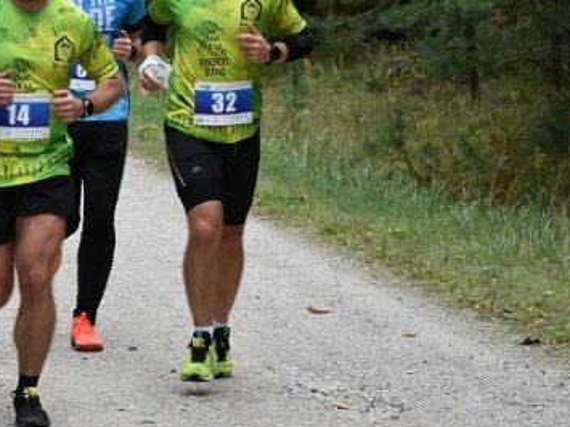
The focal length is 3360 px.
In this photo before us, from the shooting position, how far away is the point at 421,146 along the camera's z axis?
33.2 meters

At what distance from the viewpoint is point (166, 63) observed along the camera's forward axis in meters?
14.3

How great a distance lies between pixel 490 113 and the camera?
124 ft

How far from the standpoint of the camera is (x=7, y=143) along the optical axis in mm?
13157

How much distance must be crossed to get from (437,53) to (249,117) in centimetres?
1441

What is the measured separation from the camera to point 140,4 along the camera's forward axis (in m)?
15.9

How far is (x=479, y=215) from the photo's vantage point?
2489 cm

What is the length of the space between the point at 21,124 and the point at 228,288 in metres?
2.24

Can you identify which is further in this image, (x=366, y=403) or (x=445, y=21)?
(x=445, y=21)

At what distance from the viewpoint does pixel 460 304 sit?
18412 mm

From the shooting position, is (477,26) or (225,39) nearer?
(225,39)

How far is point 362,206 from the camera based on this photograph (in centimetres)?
2487

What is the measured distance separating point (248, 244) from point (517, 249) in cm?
188

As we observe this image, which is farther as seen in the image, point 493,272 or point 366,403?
point 493,272

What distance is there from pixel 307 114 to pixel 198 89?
914 inches

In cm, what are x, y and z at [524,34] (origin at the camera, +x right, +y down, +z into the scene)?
(203, -152, 2857)

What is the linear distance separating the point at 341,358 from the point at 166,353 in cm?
84

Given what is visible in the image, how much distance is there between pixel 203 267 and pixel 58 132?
4.93 ft

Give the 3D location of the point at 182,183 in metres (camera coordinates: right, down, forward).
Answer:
(-0.45, -0.13, 14.62)

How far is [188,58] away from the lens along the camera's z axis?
14575mm

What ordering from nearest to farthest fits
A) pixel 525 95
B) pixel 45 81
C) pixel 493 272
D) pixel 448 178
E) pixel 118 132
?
1. pixel 45 81
2. pixel 118 132
3. pixel 493 272
4. pixel 448 178
5. pixel 525 95

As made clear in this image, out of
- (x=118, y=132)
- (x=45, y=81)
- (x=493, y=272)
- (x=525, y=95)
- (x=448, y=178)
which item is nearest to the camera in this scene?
(x=45, y=81)

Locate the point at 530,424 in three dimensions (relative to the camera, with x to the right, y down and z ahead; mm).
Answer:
(988, 849, 13602)
